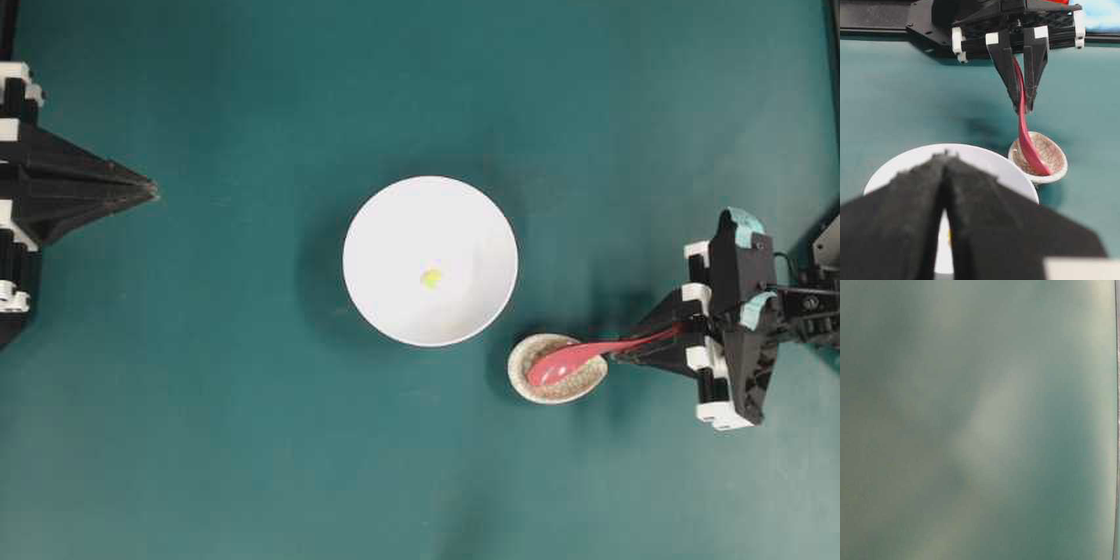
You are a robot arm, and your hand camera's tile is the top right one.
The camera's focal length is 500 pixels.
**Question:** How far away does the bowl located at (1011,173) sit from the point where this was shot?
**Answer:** Approximately 472 millimeters

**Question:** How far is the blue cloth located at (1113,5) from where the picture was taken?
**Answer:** Approximately 843 millimeters

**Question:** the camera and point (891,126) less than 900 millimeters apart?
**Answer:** Yes

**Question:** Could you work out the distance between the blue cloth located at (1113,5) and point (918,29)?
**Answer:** Approximately 328 millimeters

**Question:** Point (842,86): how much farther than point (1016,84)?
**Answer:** Approximately 138 millimeters

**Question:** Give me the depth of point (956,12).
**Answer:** Approximately 723 millimeters

